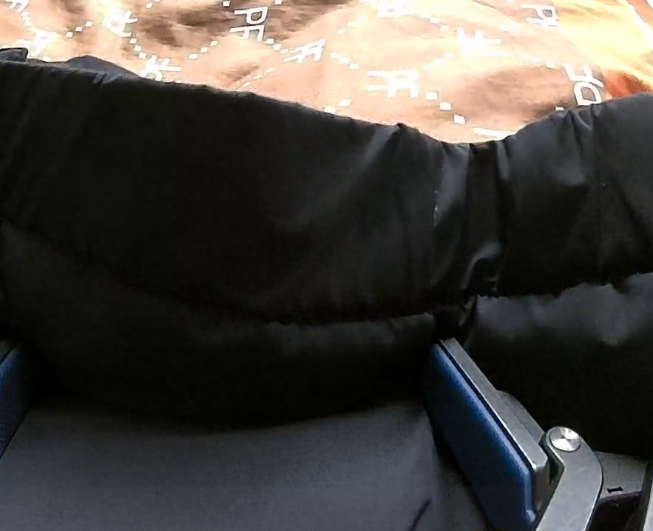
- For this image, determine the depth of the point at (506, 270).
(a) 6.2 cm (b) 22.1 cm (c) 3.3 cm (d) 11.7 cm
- d
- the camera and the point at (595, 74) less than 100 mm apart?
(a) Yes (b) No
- b
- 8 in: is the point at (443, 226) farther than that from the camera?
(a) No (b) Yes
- a
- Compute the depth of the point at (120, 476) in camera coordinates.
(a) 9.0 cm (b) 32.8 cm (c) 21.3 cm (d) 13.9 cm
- a
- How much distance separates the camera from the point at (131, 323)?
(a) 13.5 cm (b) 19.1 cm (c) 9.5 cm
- c
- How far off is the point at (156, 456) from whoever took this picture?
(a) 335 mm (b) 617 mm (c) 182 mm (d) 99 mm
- d
